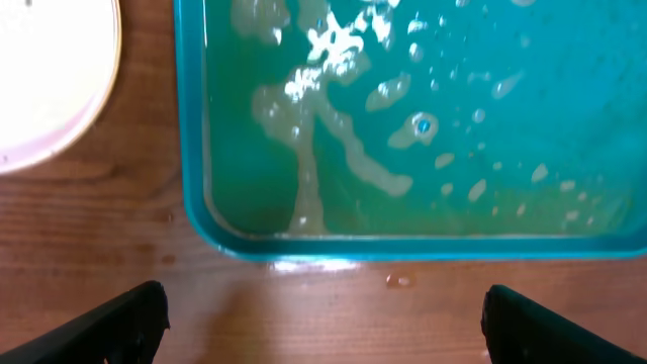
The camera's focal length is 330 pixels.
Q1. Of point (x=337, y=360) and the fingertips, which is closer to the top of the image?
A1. The fingertips are closer to the top edge than point (x=337, y=360).

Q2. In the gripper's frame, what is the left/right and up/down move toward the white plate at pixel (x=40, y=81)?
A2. Move the gripper 16.1 centimetres left and 4.3 centimetres up.

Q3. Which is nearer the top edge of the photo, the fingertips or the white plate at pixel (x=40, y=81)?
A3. The white plate at pixel (x=40, y=81) is closer to the top edge than the fingertips.

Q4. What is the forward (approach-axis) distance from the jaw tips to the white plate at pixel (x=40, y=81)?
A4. Roughly 12.0 centimetres.

